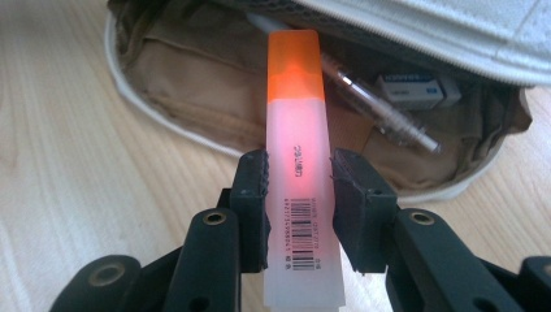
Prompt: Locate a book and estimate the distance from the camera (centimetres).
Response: Can't see any book

Prompt: How far is the orange highlighter from where the picture was taken?
Response: 8.9 cm

